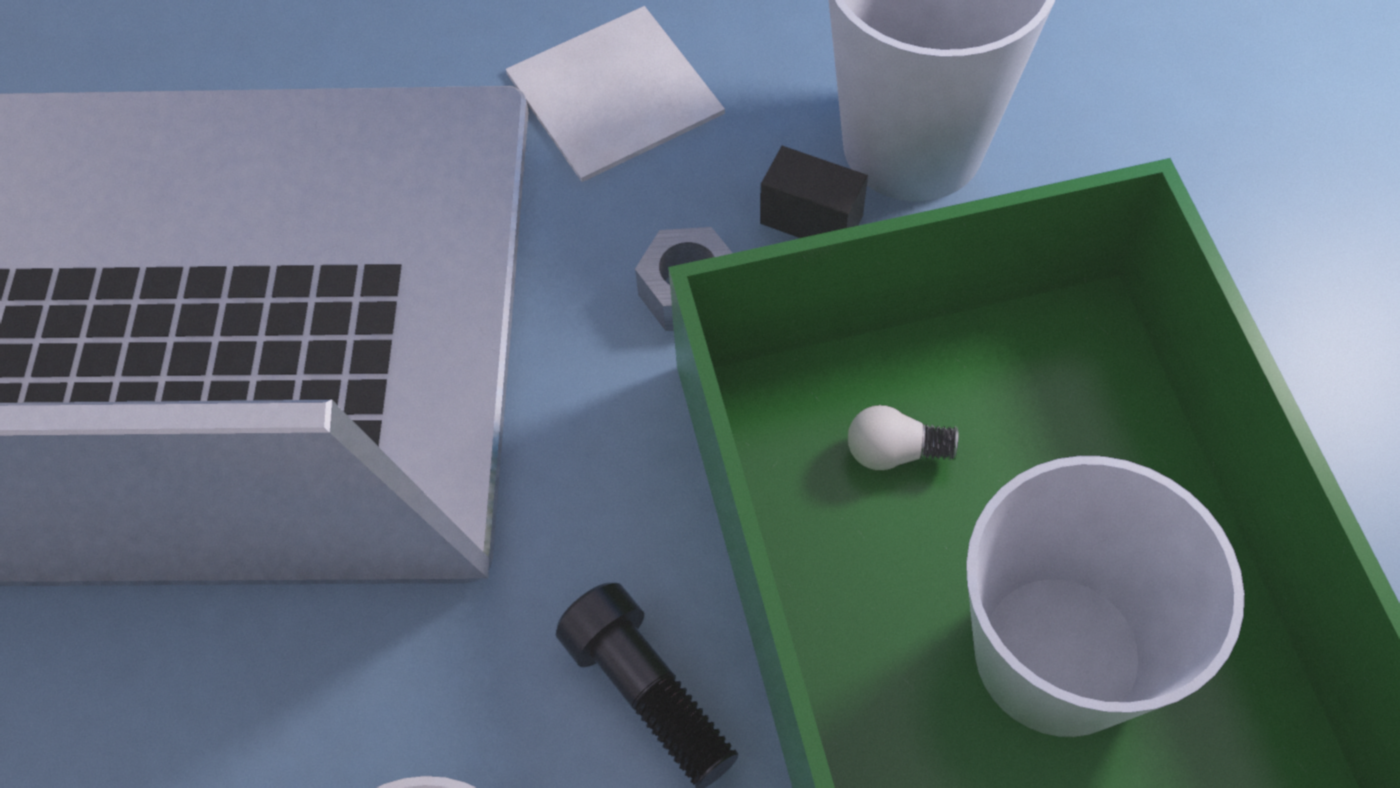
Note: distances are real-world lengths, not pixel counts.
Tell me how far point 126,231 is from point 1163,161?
1.439 ft

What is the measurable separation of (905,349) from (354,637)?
0.823 ft

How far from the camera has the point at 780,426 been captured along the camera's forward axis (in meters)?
0.581

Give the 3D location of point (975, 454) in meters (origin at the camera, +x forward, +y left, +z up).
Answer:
(0.572, -0.111, -0.024)

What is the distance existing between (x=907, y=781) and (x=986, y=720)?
0.037 meters

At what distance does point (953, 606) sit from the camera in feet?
1.777

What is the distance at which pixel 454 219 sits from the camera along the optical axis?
2.050 feet

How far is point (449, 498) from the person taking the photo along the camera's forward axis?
55.9cm

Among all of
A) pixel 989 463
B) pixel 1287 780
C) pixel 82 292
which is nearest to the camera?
pixel 1287 780

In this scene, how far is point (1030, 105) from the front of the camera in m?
0.662

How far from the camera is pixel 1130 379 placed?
0.587 m

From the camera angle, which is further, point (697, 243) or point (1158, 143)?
point (1158, 143)

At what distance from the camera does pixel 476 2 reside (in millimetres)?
703

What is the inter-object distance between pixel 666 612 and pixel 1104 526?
0.545 feet

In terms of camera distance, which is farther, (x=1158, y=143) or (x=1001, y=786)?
(x=1158, y=143)

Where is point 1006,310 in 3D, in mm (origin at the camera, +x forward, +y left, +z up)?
(605, -130, 35)

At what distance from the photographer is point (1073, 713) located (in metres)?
0.461
